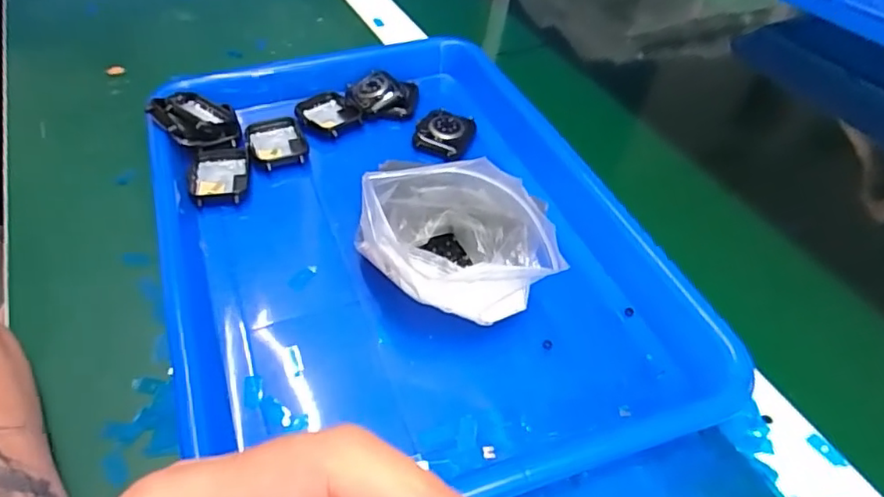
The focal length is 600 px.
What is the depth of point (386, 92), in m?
0.43
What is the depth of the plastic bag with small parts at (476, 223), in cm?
30.6
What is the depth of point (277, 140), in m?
0.40
